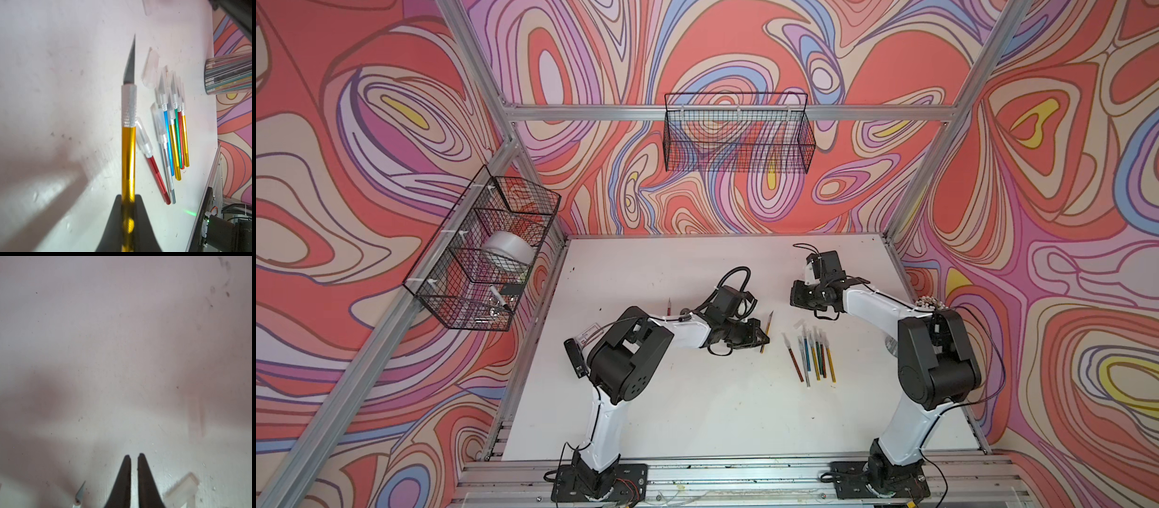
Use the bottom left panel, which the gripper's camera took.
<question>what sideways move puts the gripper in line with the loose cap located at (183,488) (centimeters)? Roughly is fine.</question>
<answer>5 right</answer>
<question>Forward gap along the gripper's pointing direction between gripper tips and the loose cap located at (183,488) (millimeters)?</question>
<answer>20</answer>
